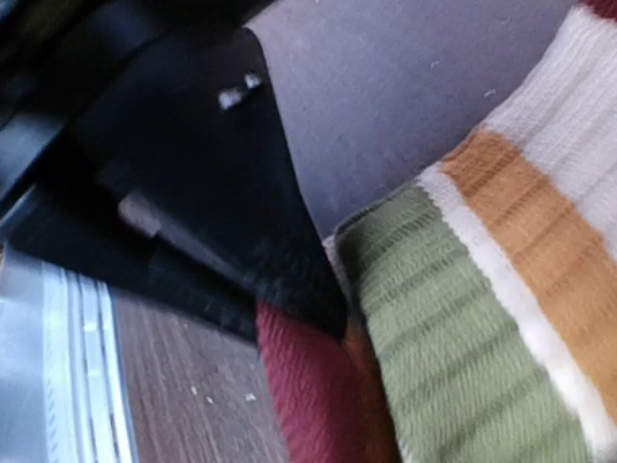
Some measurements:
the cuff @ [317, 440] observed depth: 3.3 in
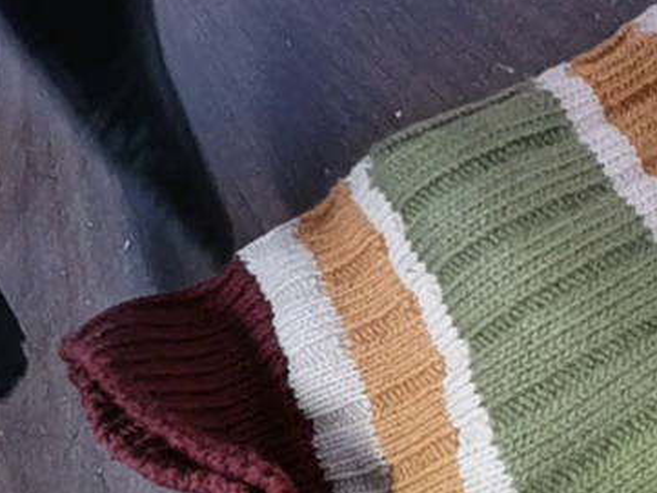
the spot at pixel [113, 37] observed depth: 2.8 in
